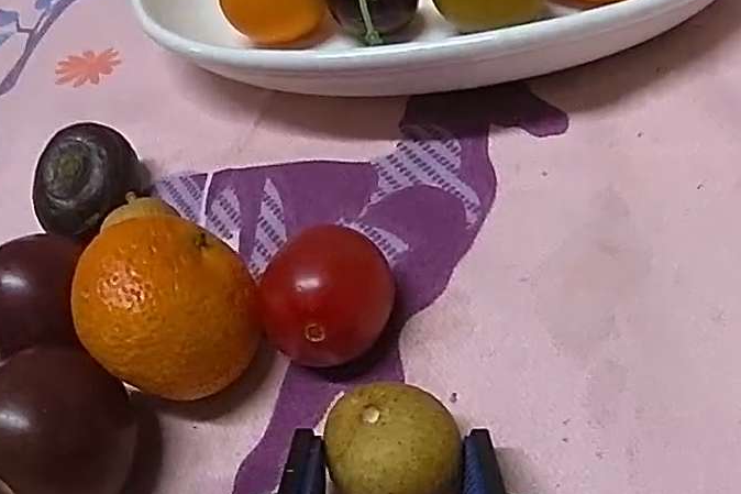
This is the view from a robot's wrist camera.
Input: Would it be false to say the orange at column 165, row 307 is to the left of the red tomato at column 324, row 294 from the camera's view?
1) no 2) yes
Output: 1) no
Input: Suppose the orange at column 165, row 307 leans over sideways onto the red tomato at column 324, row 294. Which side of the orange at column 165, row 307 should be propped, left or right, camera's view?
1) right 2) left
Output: 1) right
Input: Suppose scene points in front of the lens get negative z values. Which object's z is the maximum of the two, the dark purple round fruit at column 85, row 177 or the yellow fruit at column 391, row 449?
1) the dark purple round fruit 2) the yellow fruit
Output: 2) the yellow fruit
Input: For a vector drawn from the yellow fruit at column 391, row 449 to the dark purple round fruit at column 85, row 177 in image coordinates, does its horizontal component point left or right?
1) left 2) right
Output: 1) left
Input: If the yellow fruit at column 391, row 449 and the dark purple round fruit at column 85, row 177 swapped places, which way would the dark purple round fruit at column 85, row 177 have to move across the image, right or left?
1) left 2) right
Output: 2) right
